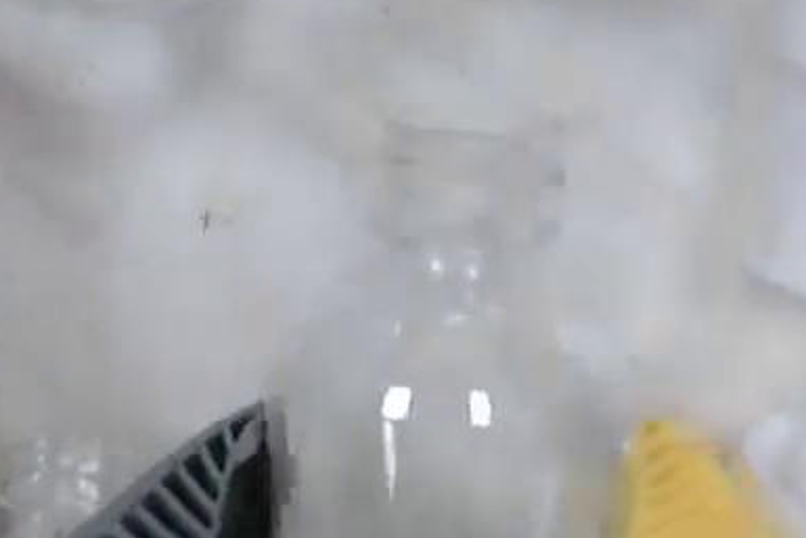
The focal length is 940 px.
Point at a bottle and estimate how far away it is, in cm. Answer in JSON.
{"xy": [449, 442], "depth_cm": 11.4}
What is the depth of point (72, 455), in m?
0.15
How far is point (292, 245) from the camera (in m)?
0.14
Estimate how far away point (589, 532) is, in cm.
11.7
